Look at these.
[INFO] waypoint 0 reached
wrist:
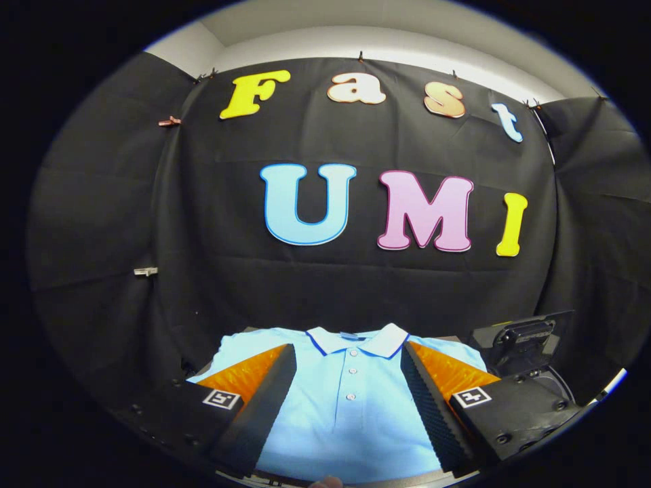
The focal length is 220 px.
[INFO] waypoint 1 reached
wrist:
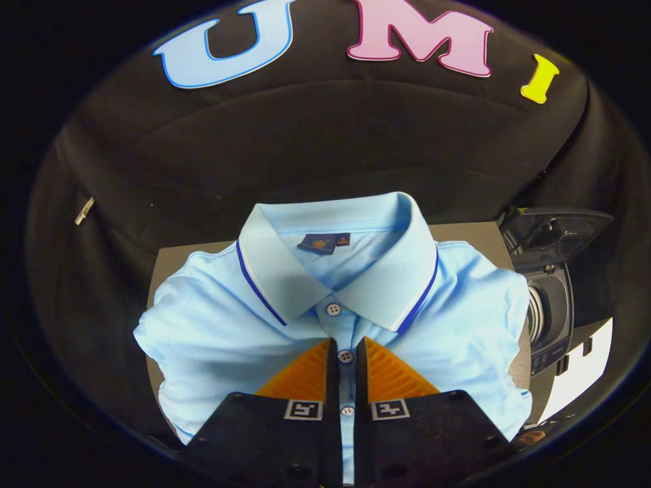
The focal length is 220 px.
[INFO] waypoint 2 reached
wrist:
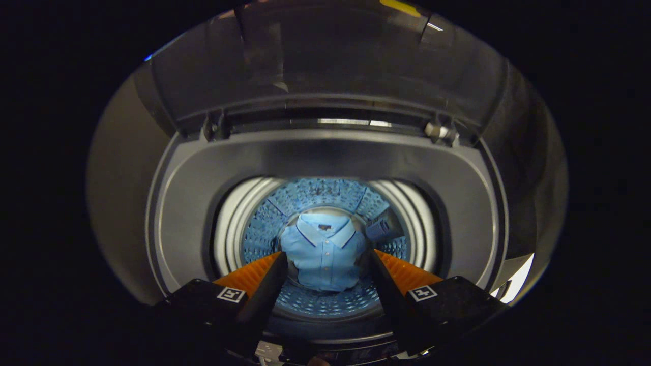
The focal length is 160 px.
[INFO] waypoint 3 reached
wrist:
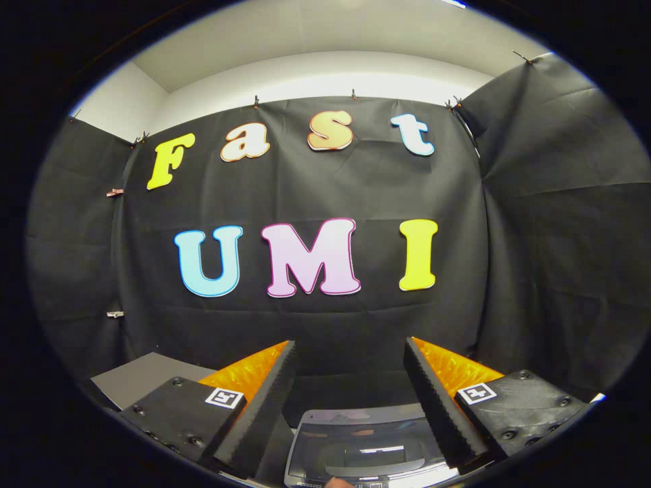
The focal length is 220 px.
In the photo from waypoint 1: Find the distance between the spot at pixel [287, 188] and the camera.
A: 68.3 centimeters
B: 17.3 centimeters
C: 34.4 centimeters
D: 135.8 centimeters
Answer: A
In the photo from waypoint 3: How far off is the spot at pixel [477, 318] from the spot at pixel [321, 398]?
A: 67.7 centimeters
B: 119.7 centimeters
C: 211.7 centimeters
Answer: A
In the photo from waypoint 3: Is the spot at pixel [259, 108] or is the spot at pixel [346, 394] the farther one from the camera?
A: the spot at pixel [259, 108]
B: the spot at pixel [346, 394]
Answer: A
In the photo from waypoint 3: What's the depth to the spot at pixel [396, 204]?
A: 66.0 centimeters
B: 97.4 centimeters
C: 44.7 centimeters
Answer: A
